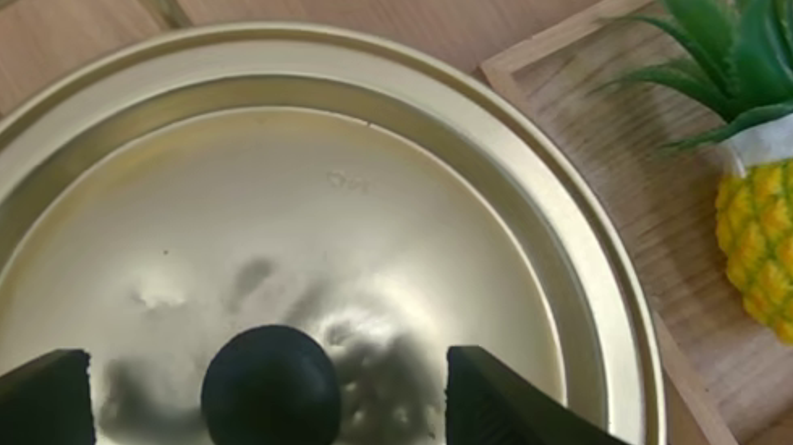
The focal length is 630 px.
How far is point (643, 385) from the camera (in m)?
0.141
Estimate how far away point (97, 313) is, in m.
0.137
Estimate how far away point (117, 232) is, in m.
0.142
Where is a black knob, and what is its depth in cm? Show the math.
Location: (271, 397)
Opposite edges: (201, 402), (340, 402)
Span in pixels = 340 - 201 = 139 px
Actual span ≈ 2.8 cm
Depth = focal length * actual span / span in pixels = 630 * 2.8 / 139 = 12.7 cm
